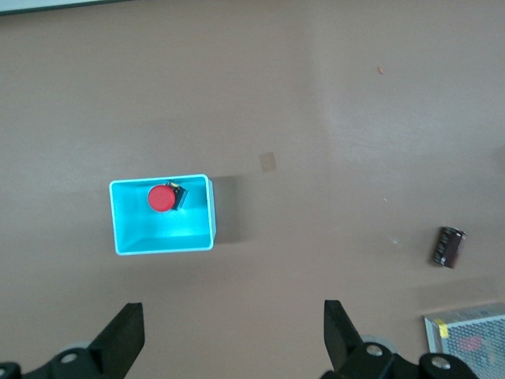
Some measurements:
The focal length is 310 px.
Question: Vertical misalignment, gripper frame, to the red button near (162, 197): how much and which way? [millimetres] Roughly is fine.
Answer: Offset is 33 mm up.

Question: Project the fingertip-to-box near (144, 230) vector onto the approach axis: how long is it? [millimetres] Roughly is fine.
Answer: Approximately 343 mm.

Question: Distance from the jaw tips to the red button near (162, 197) along the approach axis? [millimetres] Roughly is fine.
Answer: 266 mm in the pointing direction.

